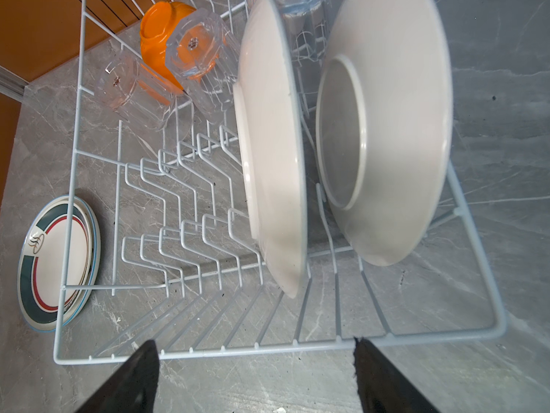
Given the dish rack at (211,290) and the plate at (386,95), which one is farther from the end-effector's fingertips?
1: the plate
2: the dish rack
2
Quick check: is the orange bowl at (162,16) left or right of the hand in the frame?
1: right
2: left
2
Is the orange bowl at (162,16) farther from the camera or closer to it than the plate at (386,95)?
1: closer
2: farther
2
